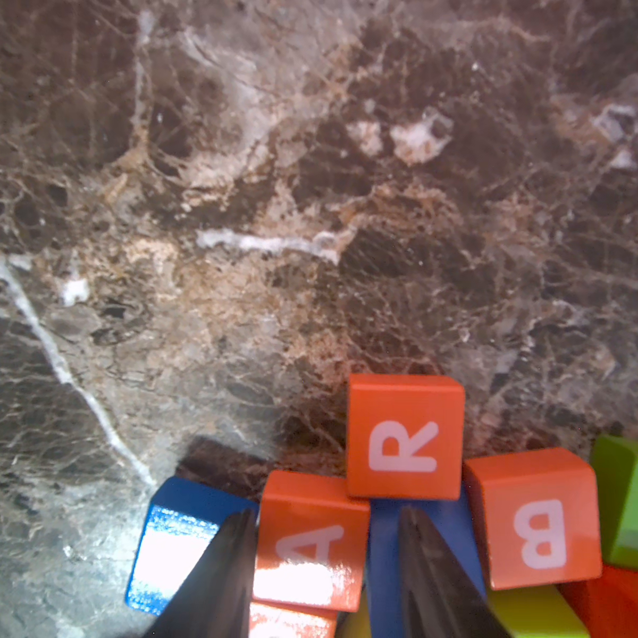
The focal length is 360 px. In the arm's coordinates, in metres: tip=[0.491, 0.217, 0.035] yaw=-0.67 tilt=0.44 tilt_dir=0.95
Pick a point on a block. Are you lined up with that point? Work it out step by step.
Block: at (314, 541)
Spot straight below the gripper: (323, 532)
Gap right in the picture ≈ -0.002 m
Gap up in the picture ≈ -0.002 m
Picture right, in the arm's axes = (cos(yaw), sin(yaw)) = (cos(-0.67), sin(-0.67)) = (0.784, -0.621)
Picture up, in the arm's axes = (-sin(yaw), cos(yaw)) = (0.621, 0.784)
Move = gap right × picture right + gap up × picture up = -0.002 × (0.784, -0.621) + (-0.002) × (0.621, 0.784) = (-0.003, 0.000) m
New position = tip + move = (0.491, 0.217) + (-0.003, 0.000) = (0.488, 0.217) m
Distance to move = √((-0.003)² + 0.000²) = 0.003 m
Lined up (within 0.02 m)? 0.003 < 0.02, so yes
